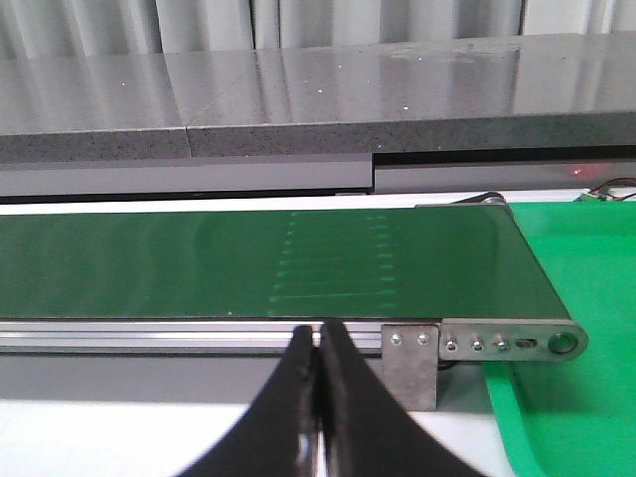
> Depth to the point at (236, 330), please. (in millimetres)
Its depth is about 300 mm.
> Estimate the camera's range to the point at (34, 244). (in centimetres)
Estimated at 39.5 cm.
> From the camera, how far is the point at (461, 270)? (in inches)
Depth: 12.7 in.
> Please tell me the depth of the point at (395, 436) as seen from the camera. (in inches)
Somewhere near 2.8 in.
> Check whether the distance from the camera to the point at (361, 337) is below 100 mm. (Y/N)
N
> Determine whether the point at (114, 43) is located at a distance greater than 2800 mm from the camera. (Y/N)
N
